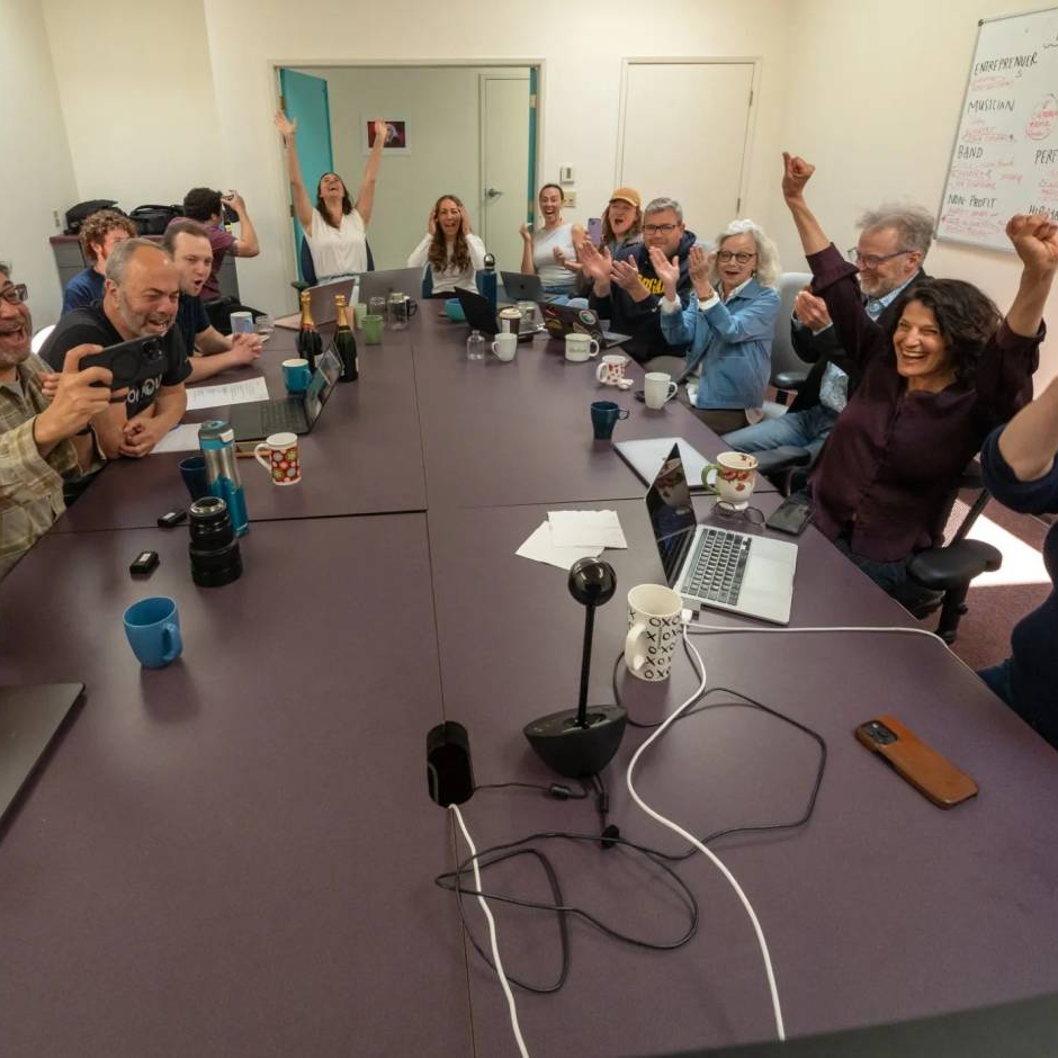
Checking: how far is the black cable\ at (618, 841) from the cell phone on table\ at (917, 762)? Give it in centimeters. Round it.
38
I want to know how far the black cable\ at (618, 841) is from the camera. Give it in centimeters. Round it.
103
